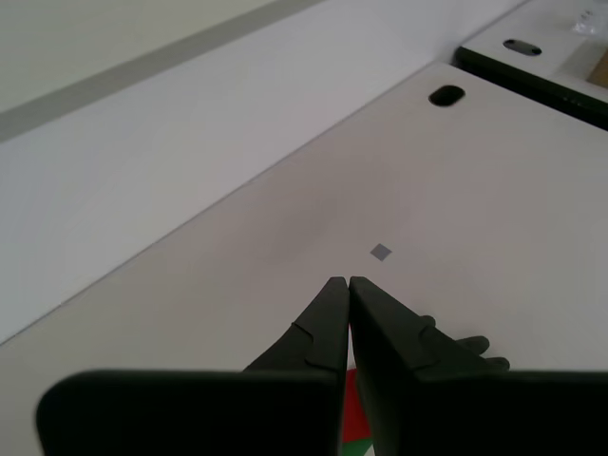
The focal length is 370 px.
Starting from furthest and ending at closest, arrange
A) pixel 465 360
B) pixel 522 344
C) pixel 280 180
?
1. pixel 280 180
2. pixel 522 344
3. pixel 465 360

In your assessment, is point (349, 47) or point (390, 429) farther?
point (349, 47)

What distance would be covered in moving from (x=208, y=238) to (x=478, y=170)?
0.495m

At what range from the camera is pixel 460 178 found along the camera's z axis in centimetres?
66.7

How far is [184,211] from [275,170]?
18.5 centimetres

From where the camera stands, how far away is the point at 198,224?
63.0cm

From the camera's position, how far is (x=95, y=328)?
525 millimetres

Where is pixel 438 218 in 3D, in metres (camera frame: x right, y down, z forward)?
(0.220, -0.016, 0.614)

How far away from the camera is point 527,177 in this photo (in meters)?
0.660

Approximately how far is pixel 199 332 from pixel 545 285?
19.53 inches

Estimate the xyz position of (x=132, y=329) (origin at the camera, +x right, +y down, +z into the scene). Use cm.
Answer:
(-24.4, 14.1, 52.0)

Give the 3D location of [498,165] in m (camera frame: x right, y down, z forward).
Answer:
(0.355, -0.116, 0.680)

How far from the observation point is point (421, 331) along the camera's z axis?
70 millimetres

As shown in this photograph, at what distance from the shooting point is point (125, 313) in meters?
0.536

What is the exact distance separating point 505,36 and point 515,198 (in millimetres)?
528

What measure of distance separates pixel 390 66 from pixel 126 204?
0.587m

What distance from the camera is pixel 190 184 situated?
59.3 centimetres

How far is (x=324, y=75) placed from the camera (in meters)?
0.658

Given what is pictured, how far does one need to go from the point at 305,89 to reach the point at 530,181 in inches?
16.88

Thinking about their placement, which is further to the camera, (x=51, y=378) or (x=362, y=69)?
(x=362, y=69)

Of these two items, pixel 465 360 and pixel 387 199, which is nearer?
pixel 465 360

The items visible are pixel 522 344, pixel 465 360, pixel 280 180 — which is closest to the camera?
pixel 465 360

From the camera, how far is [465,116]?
77.2 centimetres
